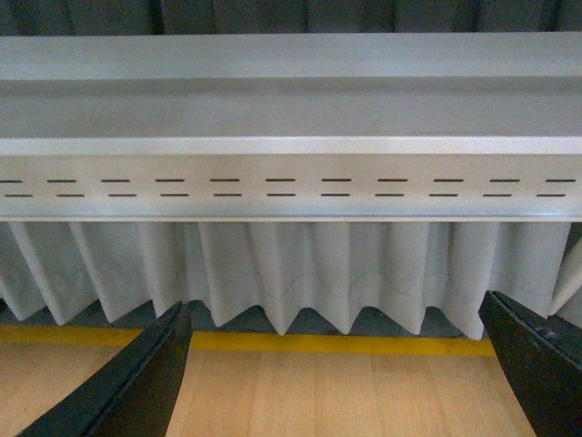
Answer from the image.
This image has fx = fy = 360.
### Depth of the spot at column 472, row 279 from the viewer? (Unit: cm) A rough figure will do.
74 centimetres

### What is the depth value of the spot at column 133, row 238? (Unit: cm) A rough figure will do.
77 centimetres

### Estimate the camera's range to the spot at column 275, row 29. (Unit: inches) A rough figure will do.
23 inches

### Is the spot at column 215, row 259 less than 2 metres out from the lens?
Yes

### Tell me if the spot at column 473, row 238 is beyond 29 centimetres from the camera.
Yes

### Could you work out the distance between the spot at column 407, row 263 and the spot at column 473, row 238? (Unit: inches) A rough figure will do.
5 inches

